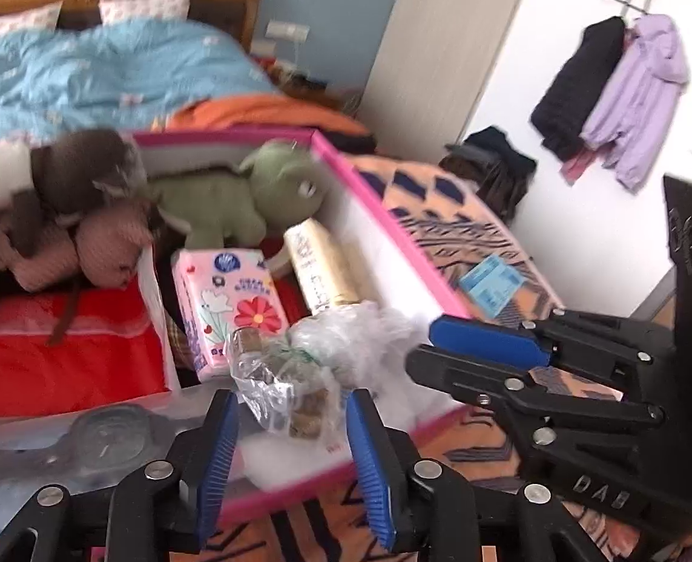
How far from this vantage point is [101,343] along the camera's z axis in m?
0.19

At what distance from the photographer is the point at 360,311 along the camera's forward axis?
0.19 m

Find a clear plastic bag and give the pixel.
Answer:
[298,375]

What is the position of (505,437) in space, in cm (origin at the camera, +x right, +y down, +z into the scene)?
(14.1, 13.0, 28.1)

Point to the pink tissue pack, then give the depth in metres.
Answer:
(225, 309), 0.191 metres

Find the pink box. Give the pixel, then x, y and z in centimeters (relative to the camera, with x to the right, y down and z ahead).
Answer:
(404, 267), at (3.6, -0.9, 23.2)

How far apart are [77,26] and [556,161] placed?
222.6cm

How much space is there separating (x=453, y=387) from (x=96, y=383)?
0.617 ft

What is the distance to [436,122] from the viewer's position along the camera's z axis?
186.4 centimetres

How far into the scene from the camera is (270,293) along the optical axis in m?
0.21

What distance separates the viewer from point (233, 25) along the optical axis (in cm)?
153.7

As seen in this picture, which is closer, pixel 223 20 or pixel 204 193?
pixel 204 193

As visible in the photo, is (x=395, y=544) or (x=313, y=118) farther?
(x=313, y=118)

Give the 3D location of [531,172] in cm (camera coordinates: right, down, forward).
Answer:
(83.2, -48.3, 146.5)

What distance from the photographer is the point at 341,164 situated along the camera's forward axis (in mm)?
272

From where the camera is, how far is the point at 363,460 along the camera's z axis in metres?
0.09

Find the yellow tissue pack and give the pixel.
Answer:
(331,267)

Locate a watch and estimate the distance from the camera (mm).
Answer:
[112,440], 130 mm

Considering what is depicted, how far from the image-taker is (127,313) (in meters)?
0.22

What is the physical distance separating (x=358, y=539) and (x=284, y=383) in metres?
0.12

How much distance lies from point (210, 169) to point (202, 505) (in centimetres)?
20.5

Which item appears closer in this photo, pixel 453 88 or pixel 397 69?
pixel 453 88
